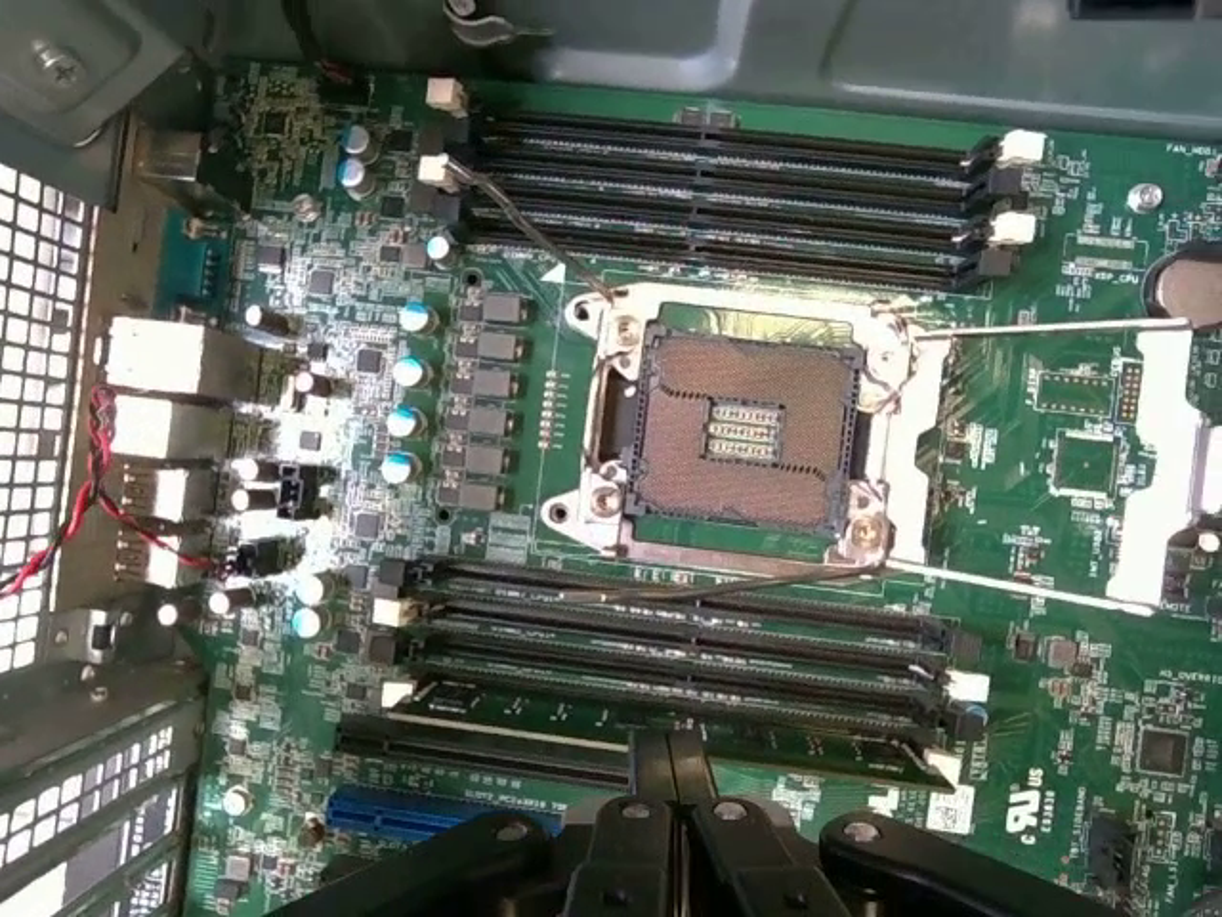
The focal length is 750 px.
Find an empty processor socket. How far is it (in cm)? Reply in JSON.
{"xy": [743, 425], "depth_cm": 20.7}
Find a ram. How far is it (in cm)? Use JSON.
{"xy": [804, 747], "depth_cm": 19.4}
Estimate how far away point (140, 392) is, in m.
0.19
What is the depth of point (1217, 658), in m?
0.20
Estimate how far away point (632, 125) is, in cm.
20.5
